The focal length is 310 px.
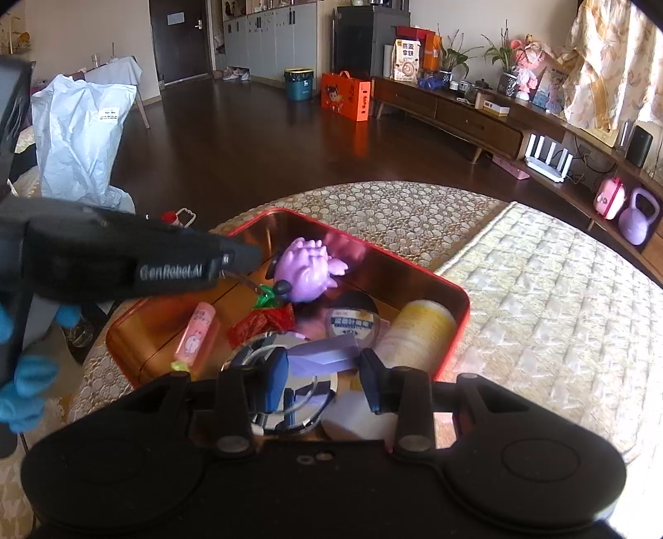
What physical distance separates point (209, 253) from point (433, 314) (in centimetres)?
14.0

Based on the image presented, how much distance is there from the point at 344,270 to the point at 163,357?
0.527ft

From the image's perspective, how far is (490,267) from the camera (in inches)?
11.70

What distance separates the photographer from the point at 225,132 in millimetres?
1922

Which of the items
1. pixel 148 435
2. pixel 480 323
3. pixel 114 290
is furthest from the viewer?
pixel 480 323

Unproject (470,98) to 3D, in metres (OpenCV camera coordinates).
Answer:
(0.820, -1.044, 1.383)

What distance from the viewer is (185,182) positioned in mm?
1451

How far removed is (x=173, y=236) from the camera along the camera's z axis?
0.343ft

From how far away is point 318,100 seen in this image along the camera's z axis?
2.340 metres

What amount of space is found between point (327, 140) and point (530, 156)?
1210mm

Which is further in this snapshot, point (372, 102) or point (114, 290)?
point (372, 102)

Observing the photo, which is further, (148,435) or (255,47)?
(255,47)

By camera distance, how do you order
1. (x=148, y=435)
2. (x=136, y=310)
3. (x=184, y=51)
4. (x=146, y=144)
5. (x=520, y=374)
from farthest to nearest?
1. (x=184, y=51)
2. (x=146, y=144)
3. (x=520, y=374)
4. (x=136, y=310)
5. (x=148, y=435)

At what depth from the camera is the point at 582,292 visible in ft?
0.892

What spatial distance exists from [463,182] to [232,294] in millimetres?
1509

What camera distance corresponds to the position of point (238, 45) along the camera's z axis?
3.101 metres

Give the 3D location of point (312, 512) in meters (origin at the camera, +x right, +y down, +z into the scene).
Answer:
(-0.002, 0.036, 0.039)

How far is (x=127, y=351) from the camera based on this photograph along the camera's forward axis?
0.590 ft

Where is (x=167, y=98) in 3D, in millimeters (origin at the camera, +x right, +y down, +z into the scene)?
(-2028, -2359, 3057)

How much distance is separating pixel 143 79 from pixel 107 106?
10.994ft

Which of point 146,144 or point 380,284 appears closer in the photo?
point 380,284

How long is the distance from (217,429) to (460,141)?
2228 mm

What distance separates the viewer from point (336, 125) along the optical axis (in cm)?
193.9
